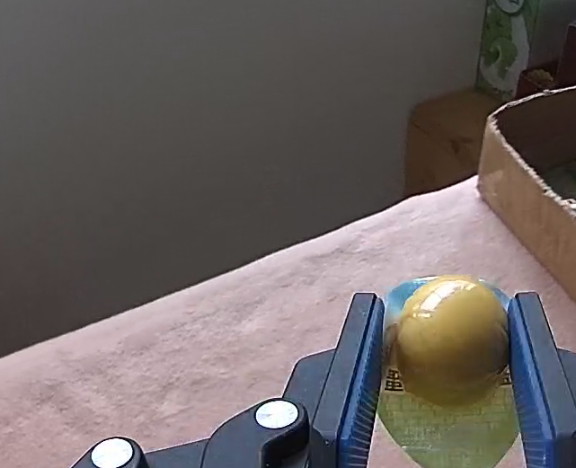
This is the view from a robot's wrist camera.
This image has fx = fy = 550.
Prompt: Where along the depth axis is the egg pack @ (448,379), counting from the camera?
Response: Depth: 11 centimetres.

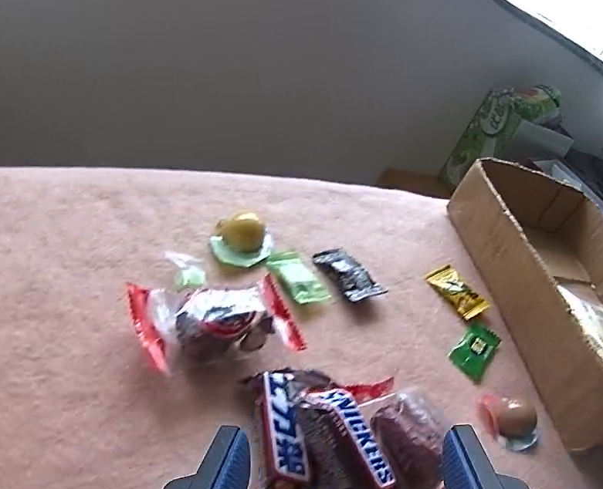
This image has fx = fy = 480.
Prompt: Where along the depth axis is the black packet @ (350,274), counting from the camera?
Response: Depth: 30 centimetres.

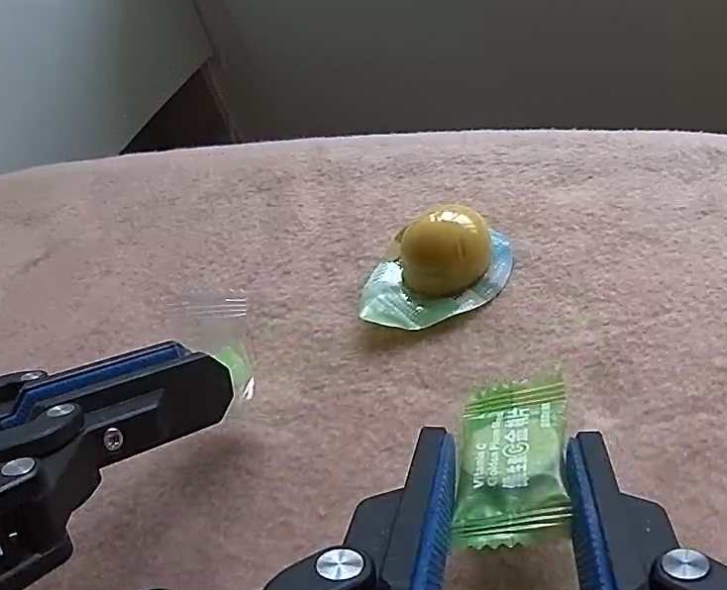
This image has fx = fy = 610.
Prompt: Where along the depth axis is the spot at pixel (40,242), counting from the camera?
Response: Depth: 29 centimetres.

